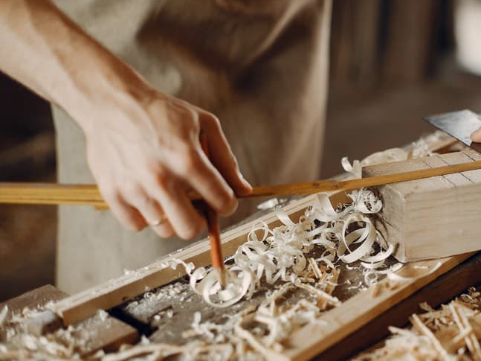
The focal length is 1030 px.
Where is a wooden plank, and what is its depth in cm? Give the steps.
Location: (188, 254)
Opposite edges: (60, 315), (450, 139)
Apparent size = √((450 - 60)² + (315 - 139)²) = 428 px
Physical size ≈ 40.0 cm
Distance = focal length · physical size / apparent size = 1030 · 40.0 / 428 = 96.3 cm
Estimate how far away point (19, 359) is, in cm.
85.9
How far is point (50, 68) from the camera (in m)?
0.889
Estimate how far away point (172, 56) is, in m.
1.293
